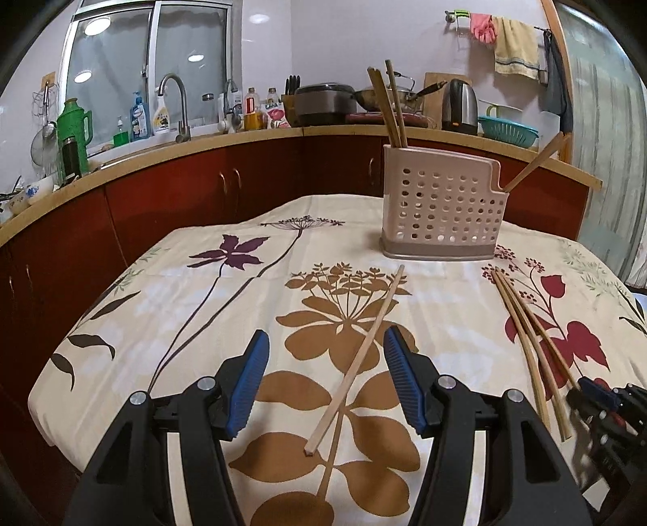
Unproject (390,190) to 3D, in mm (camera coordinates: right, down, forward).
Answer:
(82, -102, 293)

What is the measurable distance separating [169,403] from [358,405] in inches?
5.15

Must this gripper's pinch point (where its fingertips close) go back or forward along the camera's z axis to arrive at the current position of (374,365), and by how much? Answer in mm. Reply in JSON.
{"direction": "forward", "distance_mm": 57}

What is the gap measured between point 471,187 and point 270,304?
283 mm

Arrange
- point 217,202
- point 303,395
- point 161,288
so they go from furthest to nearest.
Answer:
point 217,202
point 161,288
point 303,395

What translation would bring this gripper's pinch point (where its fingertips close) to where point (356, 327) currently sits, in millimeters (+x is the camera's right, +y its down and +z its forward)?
(29, 17, 95)

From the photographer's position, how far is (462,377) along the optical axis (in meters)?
0.166

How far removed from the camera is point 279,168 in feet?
2.972

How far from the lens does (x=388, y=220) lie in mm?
315

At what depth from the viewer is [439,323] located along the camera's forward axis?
0.728 ft

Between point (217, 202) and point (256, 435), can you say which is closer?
point (256, 435)

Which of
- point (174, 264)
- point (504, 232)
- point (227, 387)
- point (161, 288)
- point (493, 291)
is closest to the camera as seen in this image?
point (227, 387)

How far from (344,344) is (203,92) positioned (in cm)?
164.3

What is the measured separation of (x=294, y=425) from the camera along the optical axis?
0.476 ft

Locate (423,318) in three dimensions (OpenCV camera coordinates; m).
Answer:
(0.099, 0.046, 0.231)

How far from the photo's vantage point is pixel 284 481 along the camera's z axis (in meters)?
0.110

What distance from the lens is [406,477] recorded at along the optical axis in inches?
4.24

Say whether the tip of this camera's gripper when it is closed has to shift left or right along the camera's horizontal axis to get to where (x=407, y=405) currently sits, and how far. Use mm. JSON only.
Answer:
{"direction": "right", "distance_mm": 30}

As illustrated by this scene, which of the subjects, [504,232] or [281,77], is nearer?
[504,232]

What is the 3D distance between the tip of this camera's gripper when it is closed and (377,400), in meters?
0.076

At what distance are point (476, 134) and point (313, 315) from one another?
942 millimetres

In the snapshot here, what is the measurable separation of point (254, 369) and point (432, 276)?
10.26 inches

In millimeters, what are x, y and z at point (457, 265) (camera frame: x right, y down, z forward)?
(186, -10, 312)

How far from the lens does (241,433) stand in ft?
0.451

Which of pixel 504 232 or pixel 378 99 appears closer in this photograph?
pixel 378 99

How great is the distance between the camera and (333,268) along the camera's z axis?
31.4 centimetres

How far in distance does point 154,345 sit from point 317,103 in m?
1.137
